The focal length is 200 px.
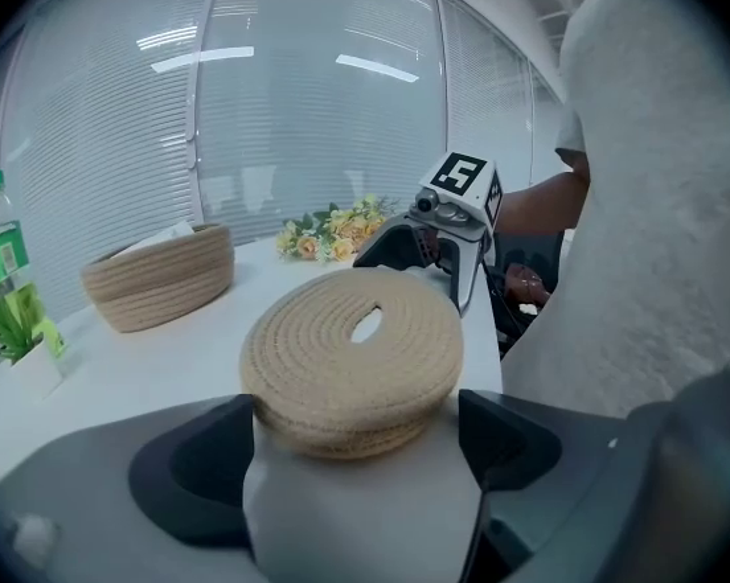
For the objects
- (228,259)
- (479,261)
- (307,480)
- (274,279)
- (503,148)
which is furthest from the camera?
(503,148)

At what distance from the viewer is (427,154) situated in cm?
84.1

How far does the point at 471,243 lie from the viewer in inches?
7.99

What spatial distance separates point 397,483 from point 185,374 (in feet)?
0.534

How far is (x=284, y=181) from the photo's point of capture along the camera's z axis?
646mm

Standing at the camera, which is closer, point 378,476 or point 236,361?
point 378,476

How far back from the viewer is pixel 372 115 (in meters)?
0.668

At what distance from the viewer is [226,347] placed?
0.149m

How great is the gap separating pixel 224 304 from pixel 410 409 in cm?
23.8

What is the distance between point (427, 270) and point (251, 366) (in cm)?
29.6

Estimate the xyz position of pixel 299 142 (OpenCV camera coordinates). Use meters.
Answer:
(-0.234, -0.541, 0.607)

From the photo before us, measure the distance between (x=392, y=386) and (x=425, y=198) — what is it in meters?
0.208

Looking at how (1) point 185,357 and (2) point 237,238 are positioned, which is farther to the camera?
(2) point 237,238

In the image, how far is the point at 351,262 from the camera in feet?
1.167

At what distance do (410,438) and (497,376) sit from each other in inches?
2.65

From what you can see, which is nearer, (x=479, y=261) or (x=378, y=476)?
(x=378, y=476)

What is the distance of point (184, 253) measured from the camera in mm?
172

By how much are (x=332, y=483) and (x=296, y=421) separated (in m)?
0.035

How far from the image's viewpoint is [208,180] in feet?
1.709

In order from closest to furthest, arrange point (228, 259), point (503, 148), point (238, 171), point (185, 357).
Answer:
point (185, 357)
point (228, 259)
point (238, 171)
point (503, 148)

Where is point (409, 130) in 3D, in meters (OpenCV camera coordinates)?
(0.199, -0.732, 0.755)

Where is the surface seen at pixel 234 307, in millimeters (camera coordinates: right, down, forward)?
(-154, 18, 211)

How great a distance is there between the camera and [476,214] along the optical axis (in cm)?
19.5
